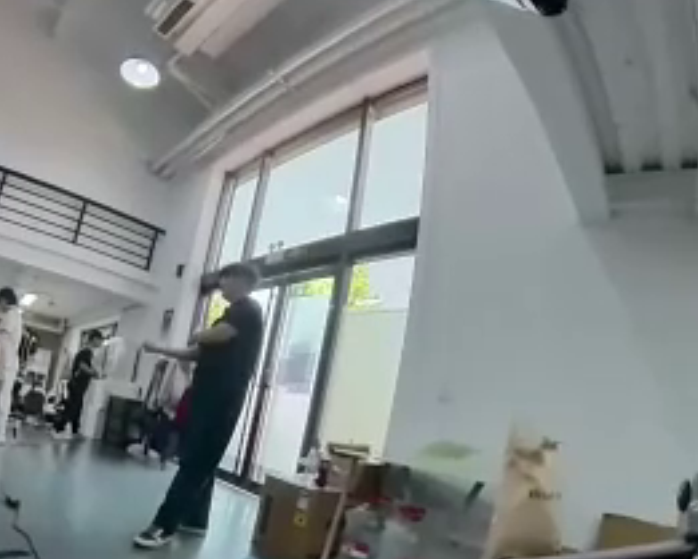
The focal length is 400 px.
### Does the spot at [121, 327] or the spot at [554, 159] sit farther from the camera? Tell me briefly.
The spot at [121, 327], I'd say.

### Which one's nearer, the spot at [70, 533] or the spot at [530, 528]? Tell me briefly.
The spot at [530, 528].

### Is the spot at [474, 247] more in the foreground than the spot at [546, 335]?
no

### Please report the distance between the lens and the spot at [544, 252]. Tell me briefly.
Depth: 279 cm.

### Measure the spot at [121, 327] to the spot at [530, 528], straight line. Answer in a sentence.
The distance is about 743 cm.

